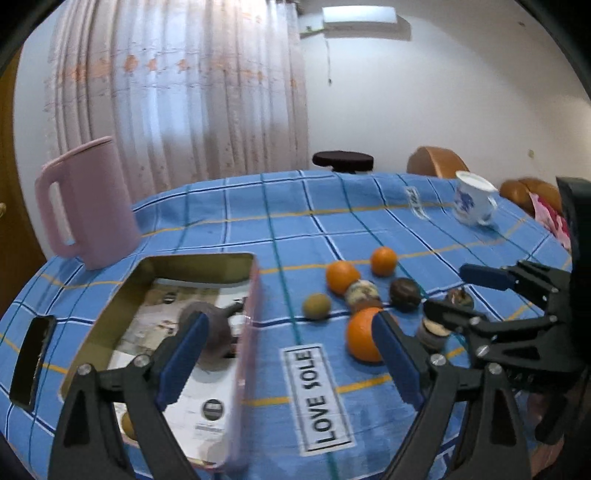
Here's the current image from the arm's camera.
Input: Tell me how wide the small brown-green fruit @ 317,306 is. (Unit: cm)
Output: 2.8 centimetres
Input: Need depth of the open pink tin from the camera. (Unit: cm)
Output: 13.3 centimetres
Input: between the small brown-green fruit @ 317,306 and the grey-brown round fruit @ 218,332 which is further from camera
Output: the small brown-green fruit
